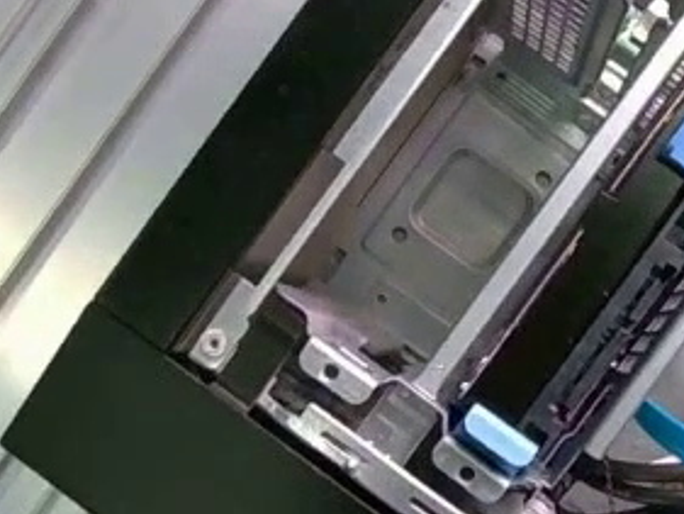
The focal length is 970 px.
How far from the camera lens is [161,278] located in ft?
0.646

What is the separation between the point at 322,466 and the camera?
0.195 metres

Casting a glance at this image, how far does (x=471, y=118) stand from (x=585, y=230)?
0.164m

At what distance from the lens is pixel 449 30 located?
19.9cm

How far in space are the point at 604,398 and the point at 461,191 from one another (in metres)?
0.162

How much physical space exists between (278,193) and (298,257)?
0.59 inches

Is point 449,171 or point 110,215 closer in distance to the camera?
point 449,171

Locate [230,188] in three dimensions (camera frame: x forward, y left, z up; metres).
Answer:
(0.196, 0.022, 0.013)

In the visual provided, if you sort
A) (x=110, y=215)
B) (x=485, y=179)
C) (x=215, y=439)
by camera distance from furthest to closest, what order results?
(x=110, y=215)
(x=485, y=179)
(x=215, y=439)

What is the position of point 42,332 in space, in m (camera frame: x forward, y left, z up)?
(0.387, 0.115, -0.030)

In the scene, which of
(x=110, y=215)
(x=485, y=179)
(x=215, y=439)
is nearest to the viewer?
(x=215, y=439)

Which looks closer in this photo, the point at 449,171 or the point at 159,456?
the point at 159,456

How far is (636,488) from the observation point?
0.278m

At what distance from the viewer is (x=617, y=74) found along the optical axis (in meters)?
0.312

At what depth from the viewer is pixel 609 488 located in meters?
0.278

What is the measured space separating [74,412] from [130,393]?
0.012 meters

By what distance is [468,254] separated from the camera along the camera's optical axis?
0.358 m

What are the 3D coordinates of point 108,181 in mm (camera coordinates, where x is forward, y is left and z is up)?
(387, 89, 28)

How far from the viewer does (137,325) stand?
0.197 m

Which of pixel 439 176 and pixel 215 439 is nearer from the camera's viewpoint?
pixel 215 439

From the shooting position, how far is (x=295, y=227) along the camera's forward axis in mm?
200

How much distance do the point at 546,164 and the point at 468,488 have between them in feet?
0.606

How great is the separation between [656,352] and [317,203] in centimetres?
8.0
